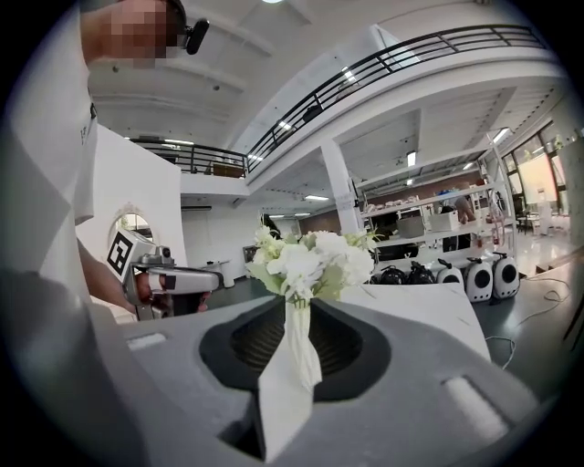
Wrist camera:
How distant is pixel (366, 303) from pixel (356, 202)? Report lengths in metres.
roughly 1.502 metres
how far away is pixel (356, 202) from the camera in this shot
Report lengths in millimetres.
roughly 1712 millimetres
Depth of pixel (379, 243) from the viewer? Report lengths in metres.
roughly 1.663 metres
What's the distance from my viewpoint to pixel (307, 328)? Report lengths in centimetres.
roughly 16.7 centimetres
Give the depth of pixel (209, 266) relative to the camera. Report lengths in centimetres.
roughly 347.1 centimetres
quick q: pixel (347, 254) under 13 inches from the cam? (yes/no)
yes
